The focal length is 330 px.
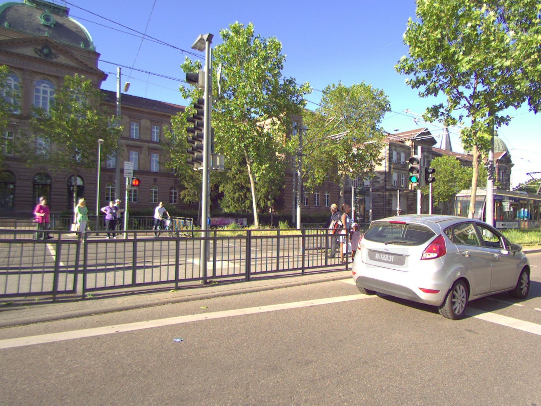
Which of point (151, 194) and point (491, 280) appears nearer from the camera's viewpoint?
point (491, 280)

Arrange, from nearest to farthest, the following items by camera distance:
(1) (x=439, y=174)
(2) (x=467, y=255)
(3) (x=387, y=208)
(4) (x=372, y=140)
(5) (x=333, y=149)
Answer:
(2) (x=467, y=255) < (4) (x=372, y=140) < (5) (x=333, y=149) < (1) (x=439, y=174) < (3) (x=387, y=208)

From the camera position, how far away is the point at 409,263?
448 cm

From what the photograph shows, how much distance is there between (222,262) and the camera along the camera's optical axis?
8725mm

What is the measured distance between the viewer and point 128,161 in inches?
2087

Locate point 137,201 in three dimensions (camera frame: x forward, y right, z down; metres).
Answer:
(50.04, -20.08, -0.15)

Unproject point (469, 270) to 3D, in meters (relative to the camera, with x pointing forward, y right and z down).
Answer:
(5.00, 2.98, 0.98)

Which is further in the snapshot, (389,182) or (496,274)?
(389,182)

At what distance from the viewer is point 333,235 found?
906cm

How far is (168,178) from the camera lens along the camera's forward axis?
52.9 metres

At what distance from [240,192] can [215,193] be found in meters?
9.79

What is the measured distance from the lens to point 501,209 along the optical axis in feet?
97.4

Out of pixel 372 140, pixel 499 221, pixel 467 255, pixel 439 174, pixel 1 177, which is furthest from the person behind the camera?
pixel 439 174

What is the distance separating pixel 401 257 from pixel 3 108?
89.2ft

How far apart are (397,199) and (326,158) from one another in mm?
32830

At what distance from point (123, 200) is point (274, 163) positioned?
28696 millimetres

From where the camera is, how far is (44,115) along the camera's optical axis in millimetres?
22079

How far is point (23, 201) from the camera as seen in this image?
128 feet

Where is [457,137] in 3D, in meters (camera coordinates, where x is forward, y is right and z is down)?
(14.66, 8.21, -2.76)

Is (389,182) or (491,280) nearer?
(491,280)

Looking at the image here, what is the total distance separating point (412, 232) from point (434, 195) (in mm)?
63573

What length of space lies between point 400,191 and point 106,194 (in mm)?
53766

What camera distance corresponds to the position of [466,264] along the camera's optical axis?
196 inches
